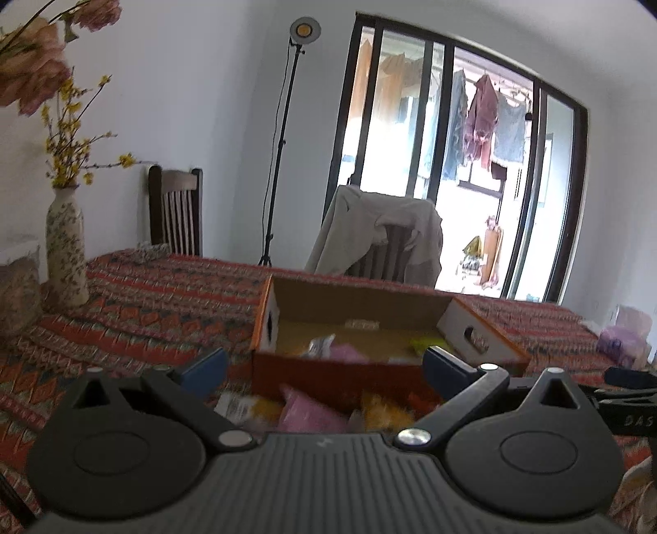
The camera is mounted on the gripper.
1. Which object, the spot at pixel (x=100, y=280) or the open orange cardboard box @ (x=329, y=376), has more distance to the camera?
spot at pixel (x=100, y=280)
2. Quick one: depth of the small white packet @ (x=318, y=344)? Report lengths in cm.
33.2
3. Report the depth value at the flowered vase @ (x=66, y=251). Report lengths in cm.
34.1
4. From the camera, how far is the spot at pixel (x=157, y=103)? Report lengths in cm.
70.5
5. What depth does the camera see the spot at pixel (x=577, y=242) at? Report lengths in cm.
215.0
6. Of the spot at pixel (x=336, y=261) and the spot at pixel (x=434, y=325), which is a longer way from the camera?
spot at pixel (x=336, y=261)
7. The spot at pixel (x=210, y=163) and the spot at pixel (x=409, y=88): which one is nearer to the camera?
spot at pixel (x=210, y=163)
